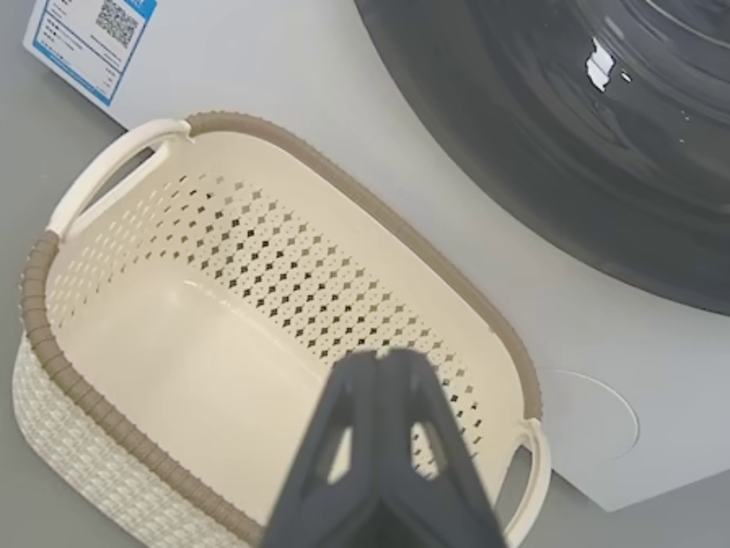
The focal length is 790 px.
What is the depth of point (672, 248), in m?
0.422
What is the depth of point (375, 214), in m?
0.514
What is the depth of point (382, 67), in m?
0.464
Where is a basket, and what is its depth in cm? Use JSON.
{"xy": [220, 269], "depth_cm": 56.2}
